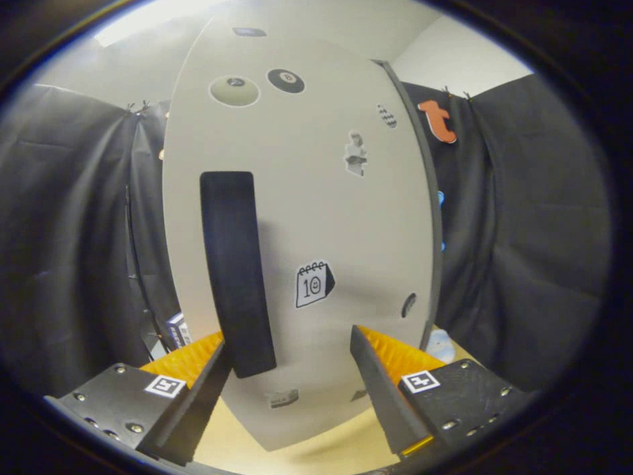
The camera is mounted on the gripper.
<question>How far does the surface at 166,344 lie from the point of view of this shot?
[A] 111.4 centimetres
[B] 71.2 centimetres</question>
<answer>[B]</answer>
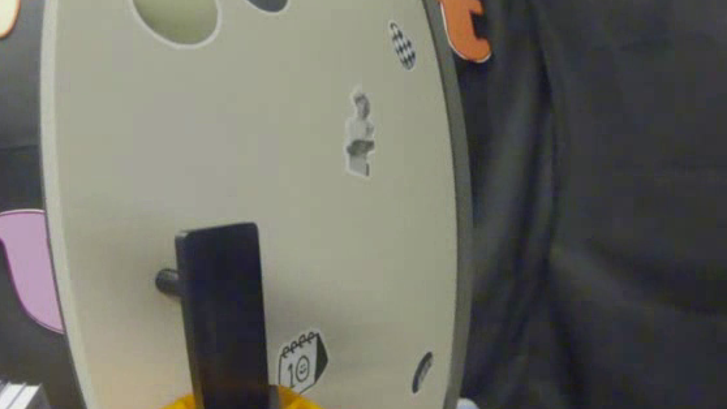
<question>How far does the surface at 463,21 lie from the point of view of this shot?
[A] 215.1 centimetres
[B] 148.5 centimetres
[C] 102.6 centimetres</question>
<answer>[C]</answer>
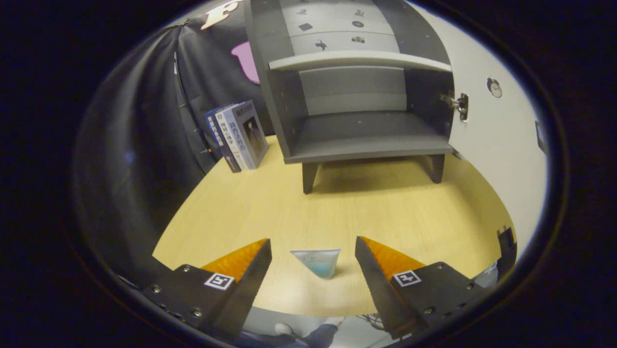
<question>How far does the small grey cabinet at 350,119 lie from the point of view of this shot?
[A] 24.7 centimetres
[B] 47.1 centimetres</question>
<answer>[B]</answer>
